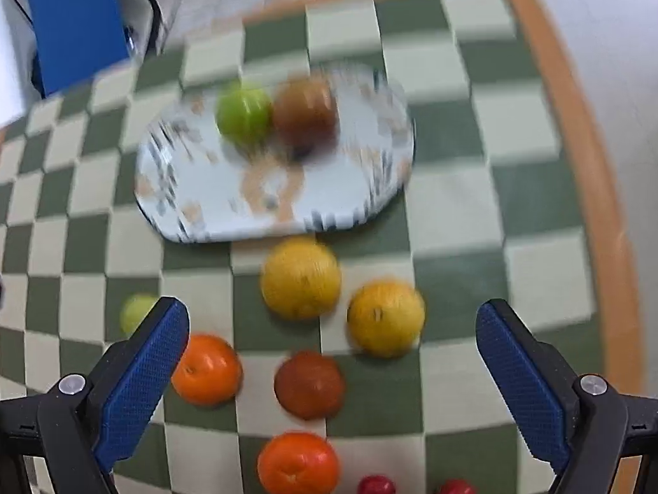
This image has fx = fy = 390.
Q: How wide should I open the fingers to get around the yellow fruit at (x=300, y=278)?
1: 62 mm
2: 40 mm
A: 1
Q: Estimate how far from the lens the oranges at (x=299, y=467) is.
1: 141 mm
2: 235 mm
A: 2
